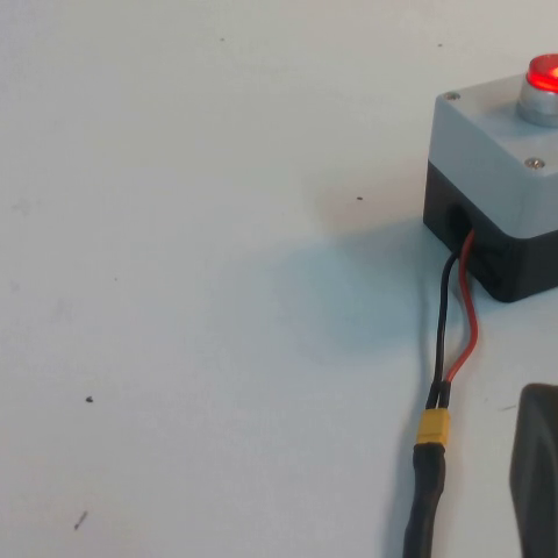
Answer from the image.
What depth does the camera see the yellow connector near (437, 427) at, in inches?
10 inches

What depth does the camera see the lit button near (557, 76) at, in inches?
11 inches

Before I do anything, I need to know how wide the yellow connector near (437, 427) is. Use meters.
0.01 meters

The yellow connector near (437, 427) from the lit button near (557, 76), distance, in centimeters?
14 centimeters

